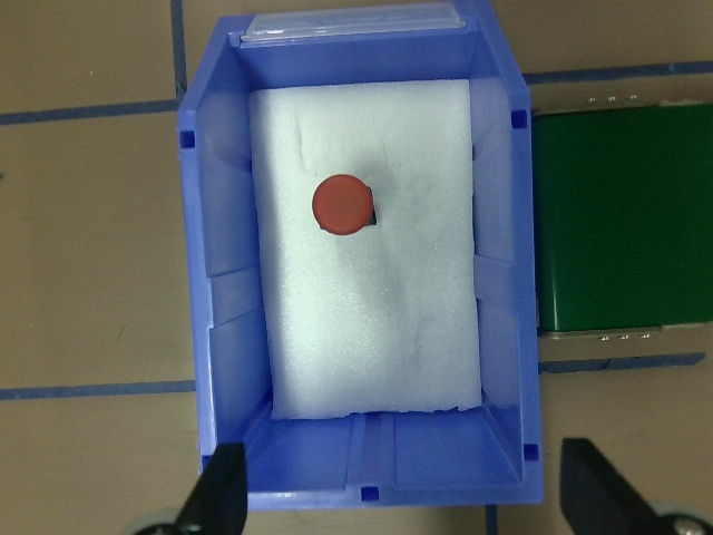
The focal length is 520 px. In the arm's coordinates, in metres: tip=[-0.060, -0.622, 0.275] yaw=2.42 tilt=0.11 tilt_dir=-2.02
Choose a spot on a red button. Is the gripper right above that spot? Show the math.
Red button: at (342, 203)
Going straight down, the gripper lands at: (388, 340)
Error right in the image ≈ -0.028 m
Error up in the image ≈ 0.098 m
Image right, in the arm's axes = (cos(yaw), sin(yaw)) = (cos(2.42), sin(2.42)) = (-0.751, 0.661)
Image up, in the arm's axes = (-sin(yaw), cos(yaw)) = (-0.661, -0.751)
Move = error right × image right + error up × image up = -0.028 × (-0.751, 0.661) + 0.098 × (-0.661, -0.751) = (-0.044, -0.092) m
Target = tip + move = (-0.060, -0.622) + (-0.044, -0.092) = (-0.104, -0.714) m
Length of the move = √((-0.044)² + (-0.092)²) = 0.102 m
Lined up (within 0.02 m)? 0.102 ≥ 0.02, so no
